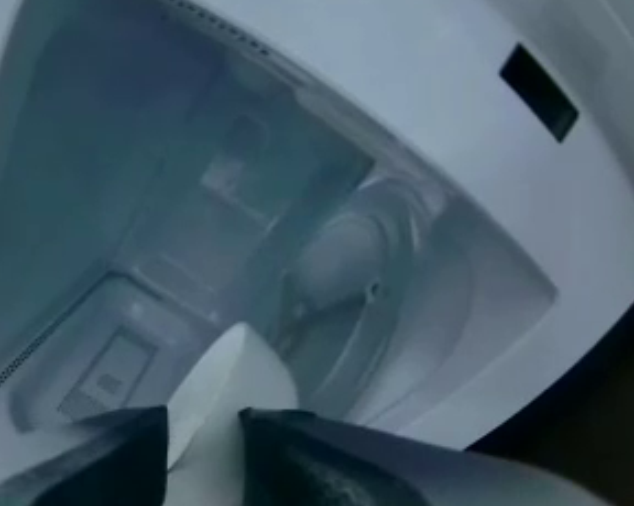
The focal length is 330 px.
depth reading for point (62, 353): 241 millimeters
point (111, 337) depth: 309 millimeters
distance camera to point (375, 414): 132 millimeters
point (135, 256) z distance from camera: 366 millimeters
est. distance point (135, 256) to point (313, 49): 376 millimeters
